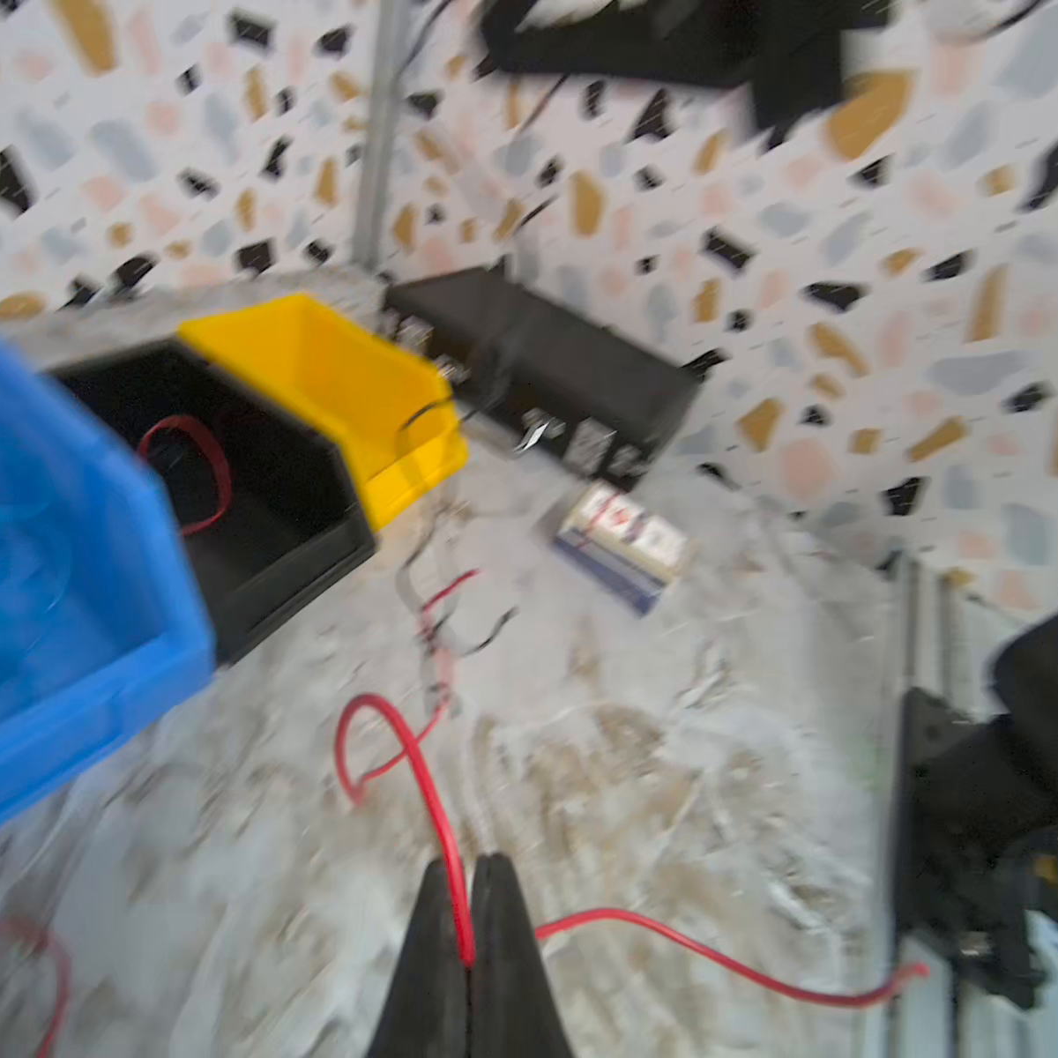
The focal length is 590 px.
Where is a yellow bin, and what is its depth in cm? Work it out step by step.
Pixel: (352, 383)
Endpoints: (259, 305), (438, 482)
Apparent size = sqrt((438 - 259)^2 + (482 - 305)^2) = 252 px
Actual size: about 18.7 cm
Depth = focal length * actual size / apparent size = 590 * 18.7 / 252 = 43.8 cm
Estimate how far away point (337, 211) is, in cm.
72.7
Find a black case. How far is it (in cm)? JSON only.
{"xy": [611, 394], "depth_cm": 50.7}
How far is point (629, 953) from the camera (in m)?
0.26
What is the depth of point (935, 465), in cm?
56.7
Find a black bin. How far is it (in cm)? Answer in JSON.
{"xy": [287, 490], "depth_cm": 38.0}
